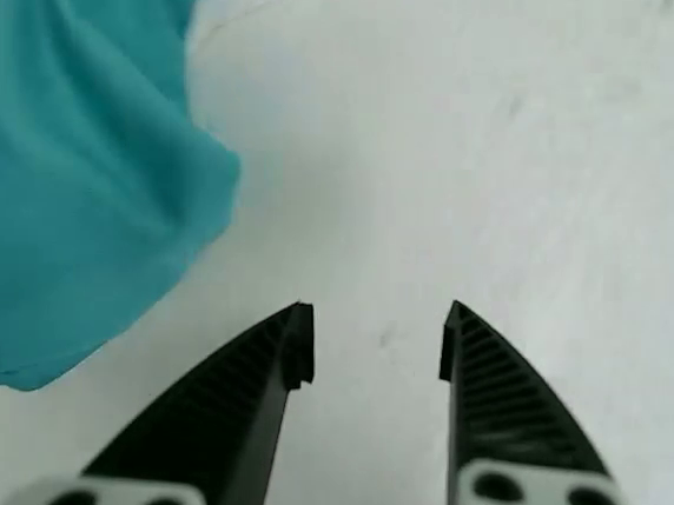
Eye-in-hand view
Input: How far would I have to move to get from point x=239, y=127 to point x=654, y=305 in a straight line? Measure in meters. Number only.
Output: 0.170
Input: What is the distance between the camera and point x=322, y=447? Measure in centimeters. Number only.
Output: 20.2
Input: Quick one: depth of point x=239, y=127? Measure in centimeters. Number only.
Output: 22.3
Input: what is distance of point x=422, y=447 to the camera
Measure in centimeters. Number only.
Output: 19.4
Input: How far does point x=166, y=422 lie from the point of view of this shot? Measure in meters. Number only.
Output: 0.091
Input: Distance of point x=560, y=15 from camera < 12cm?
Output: no
